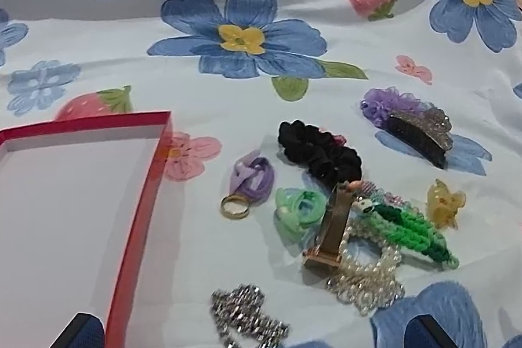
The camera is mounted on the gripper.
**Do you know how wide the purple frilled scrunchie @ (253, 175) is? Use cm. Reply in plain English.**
Around 3.5 cm across.

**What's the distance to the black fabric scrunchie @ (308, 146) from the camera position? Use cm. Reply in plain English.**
Depth: 32.3 cm.

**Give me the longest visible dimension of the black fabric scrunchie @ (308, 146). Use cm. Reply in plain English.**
My estimate is 8.8 cm.

